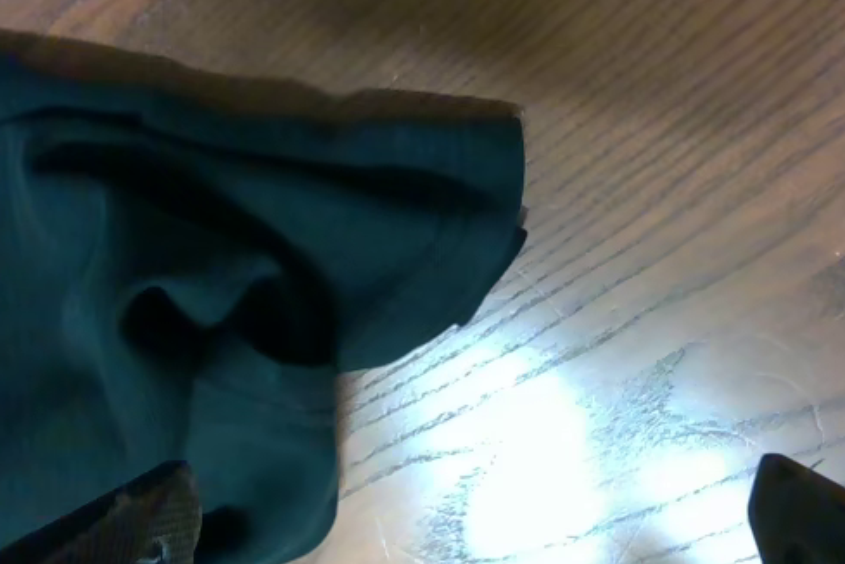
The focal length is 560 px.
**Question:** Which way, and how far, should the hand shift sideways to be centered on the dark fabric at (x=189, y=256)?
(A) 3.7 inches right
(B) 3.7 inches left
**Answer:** B

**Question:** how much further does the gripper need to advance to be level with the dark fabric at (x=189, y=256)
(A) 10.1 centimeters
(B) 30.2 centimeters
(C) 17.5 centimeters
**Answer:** A

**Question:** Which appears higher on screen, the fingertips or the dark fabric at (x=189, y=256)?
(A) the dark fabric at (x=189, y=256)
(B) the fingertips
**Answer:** A

